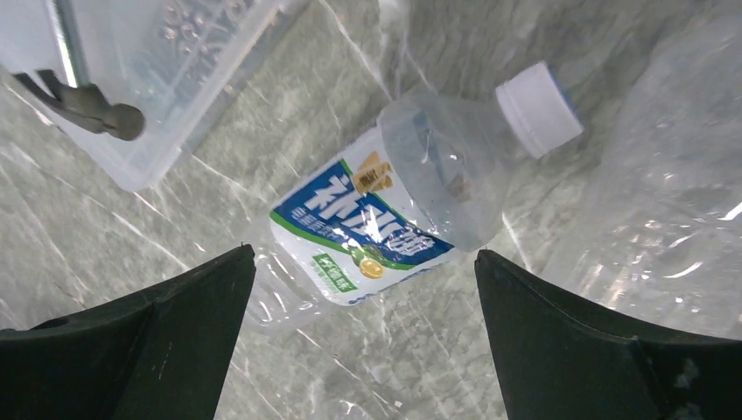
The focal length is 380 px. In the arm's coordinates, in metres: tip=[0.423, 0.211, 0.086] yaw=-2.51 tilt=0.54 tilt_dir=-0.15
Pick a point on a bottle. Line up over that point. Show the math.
Bottle: pixel (647, 257)
Spot straight below the gripper: (367, 250)
Offset right in the picture ≈ 0.115 m
Offset up in the picture ≈ -0.019 m
Picture right, in the arm's axes = (cos(yaw), sin(yaw)) = (cos(-2.51), sin(-2.51)) = (-0.807, -0.590)
Picture up, in the arm's axes = (-sin(yaw), cos(yaw)) = (0.590, -0.807)
Move = offset right × picture right + offset up × picture up = 0.115 × (-0.807, -0.590) + (-0.019) × (0.590, -0.807) = (-0.104, -0.053) m
Goal = tip + move = (0.423, 0.211) + (-0.104, -0.053) = (0.319, 0.158) m
Length of the move = √((-0.104)² + (-0.053)²) = 0.117 m
Lined up already (within 0.02 m)? 0.117 ≥ 0.02, so no
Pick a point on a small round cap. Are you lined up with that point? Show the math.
Small round cap: pixel (536, 109)
Spot straight below the gripper: (367, 250)
Offset right in the picture ≈ 0.053 m
Offset up in the picture ≈ 0.059 m
Picture right, in the arm's axes = (cos(yaw), sin(yaw)) = (cos(-2.51), sin(-2.51)) = (-0.807, -0.590)
Picture up, in the arm's axes = (-sin(yaw), cos(yaw)) = (0.590, -0.807)
Move = offset right × picture right + offset up × picture up = 0.053 × (-0.807, -0.590) + 0.059 × (0.590, -0.807) = (-0.008, -0.079) m
Goal = tip + move = (0.423, 0.211) + (-0.008, -0.079) = (0.415, 0.132) m
Length of the move = √((-0.008)² + (-0.079)²) = 0.079 m
Lined up (within 0.02 m)? 0.079 ≥ 0.02, so no
